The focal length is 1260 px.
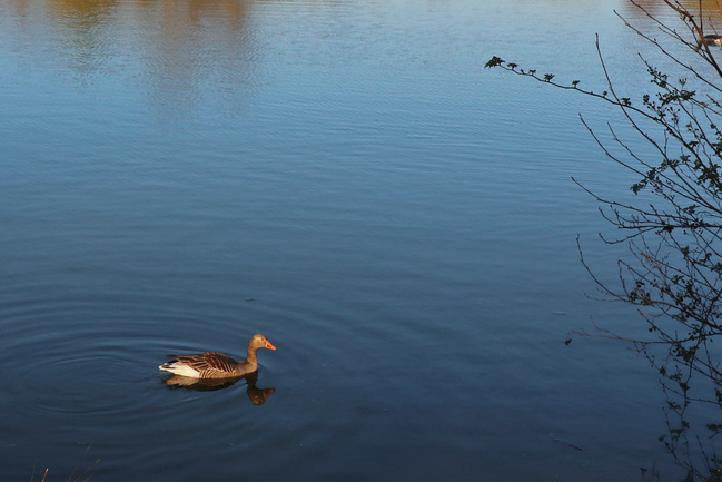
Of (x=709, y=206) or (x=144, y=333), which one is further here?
(x=144, y=333)

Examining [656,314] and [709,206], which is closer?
[709,206]

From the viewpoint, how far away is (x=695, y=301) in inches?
284

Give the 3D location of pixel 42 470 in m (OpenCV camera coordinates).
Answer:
(-2.01, 1.45, 7.86)

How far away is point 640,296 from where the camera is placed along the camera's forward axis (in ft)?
25.4

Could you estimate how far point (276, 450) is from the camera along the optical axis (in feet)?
27.9

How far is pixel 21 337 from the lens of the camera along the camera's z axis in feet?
32.7

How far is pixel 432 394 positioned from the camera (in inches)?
374

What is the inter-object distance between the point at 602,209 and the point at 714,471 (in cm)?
695

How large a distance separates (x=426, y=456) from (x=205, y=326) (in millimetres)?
2679

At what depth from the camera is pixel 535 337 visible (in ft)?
35.3

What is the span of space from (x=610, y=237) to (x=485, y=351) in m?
3.65

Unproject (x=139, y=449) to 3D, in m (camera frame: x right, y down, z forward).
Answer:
(-1.47, 1.37, 8.29)

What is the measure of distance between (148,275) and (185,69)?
468 inches

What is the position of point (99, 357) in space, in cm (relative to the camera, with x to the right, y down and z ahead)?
(-204, 91, 972)

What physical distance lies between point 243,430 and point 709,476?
2974 millimetres

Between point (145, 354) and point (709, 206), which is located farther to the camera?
point (145, 354)

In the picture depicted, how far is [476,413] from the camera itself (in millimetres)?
9246

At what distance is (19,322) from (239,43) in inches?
652

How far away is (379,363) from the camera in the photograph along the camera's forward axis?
10.1 metres

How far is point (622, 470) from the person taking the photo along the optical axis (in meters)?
8.47
